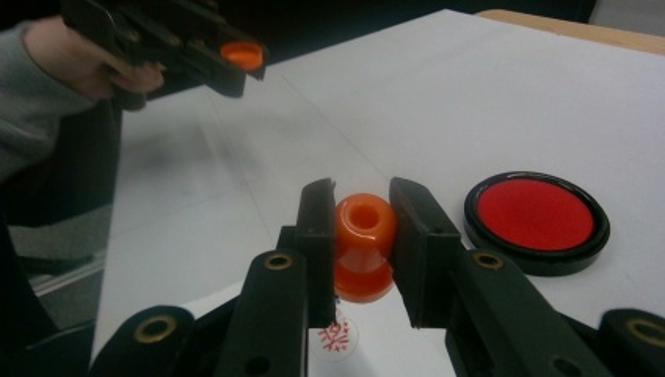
Quick check: how far is the stamp seen at (363, 242) from the surface at (482, 57) in cm? Answer in JSON.

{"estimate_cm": 36.6}

How far from the camera would you say the surface at (123, 248) is in cm? Answer in JSON.

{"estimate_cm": 23.5}

What's the range from the camera to the stamp seen at (363, 242) in cm? Answer in JSON.

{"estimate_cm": 9.0}

How far off is the surface at (476, 124) from whoever took this picture in cm? Answer in JSON.

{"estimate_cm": 27.8}

